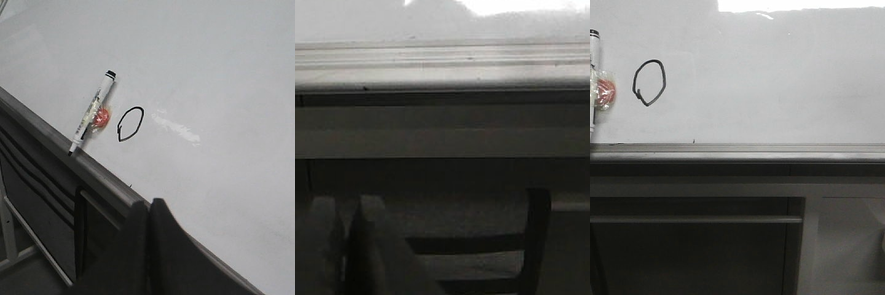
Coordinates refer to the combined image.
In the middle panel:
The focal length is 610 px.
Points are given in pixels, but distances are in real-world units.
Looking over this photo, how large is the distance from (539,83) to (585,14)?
0.110ft

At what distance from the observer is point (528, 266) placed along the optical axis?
15.47 inches

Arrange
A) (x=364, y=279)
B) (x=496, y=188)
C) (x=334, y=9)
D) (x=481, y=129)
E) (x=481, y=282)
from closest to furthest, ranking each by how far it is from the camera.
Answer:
(x=364, y=279)
(x=334, y=9)
(x=481, y=129)
(x=496, y=188)
(x=481, y=282)

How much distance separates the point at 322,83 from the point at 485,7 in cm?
7.4

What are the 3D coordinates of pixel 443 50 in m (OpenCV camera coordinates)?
(0.001, -0.040, 0.255)

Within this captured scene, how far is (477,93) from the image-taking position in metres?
0.259

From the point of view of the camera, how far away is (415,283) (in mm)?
86

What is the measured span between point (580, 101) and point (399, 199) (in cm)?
12.3

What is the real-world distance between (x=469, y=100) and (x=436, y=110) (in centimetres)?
1.5

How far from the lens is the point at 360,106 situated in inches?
10.30

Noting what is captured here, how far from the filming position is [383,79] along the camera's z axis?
9.90 inches

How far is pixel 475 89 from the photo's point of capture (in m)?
0.256

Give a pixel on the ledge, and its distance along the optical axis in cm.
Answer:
(320,58), 25.1 cm

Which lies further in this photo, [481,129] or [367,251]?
[481,129]

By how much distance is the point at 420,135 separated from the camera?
0.915 ft

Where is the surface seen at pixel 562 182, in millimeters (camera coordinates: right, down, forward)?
(63, 18, 350)

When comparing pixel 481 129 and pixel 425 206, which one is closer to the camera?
pixel 481 129

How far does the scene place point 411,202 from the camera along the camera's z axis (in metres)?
0.351
